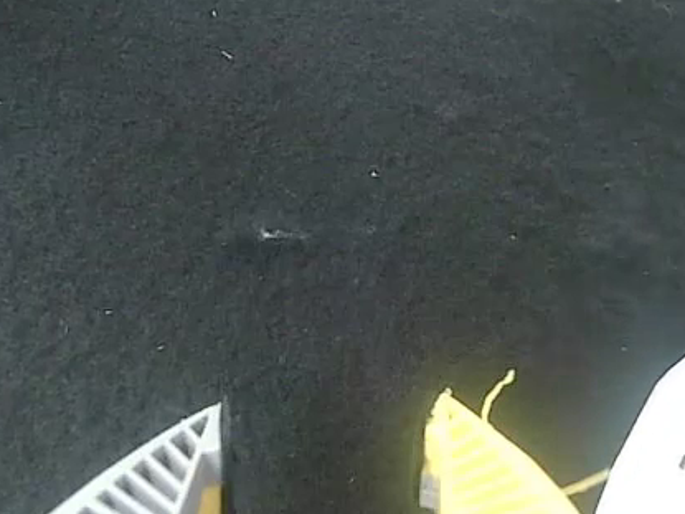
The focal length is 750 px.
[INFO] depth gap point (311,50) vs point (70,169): 0.04 meters
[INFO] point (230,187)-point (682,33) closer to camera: point (230,187)
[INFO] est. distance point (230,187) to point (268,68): 0.05 meters
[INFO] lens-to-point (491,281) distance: 0.22 meters
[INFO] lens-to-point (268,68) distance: 0.25 meters
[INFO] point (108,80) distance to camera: 0.24 meters
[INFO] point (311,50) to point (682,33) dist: 0.13 meters
